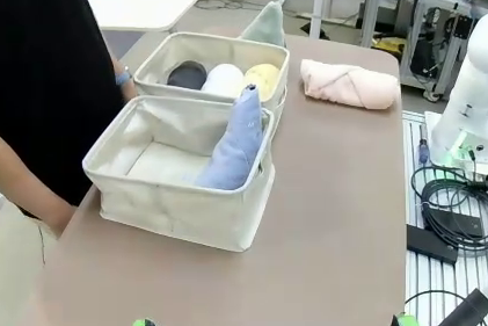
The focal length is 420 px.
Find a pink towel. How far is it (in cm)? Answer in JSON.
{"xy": [349, 84], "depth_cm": 92.9}
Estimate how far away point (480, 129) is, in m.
1.009
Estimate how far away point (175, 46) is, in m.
0.898
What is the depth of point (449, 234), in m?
0.895
